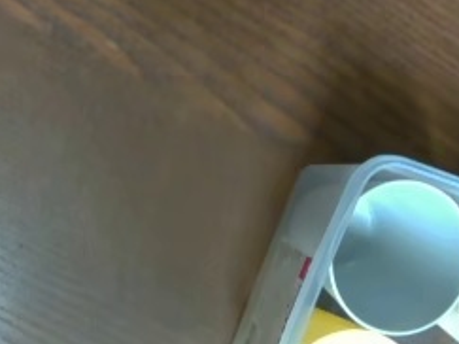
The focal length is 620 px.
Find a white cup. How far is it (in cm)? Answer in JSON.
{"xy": [401, 261], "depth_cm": 35.2}
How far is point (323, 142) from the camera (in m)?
0.385
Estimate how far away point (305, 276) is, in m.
0.297
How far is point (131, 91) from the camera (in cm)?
36.6
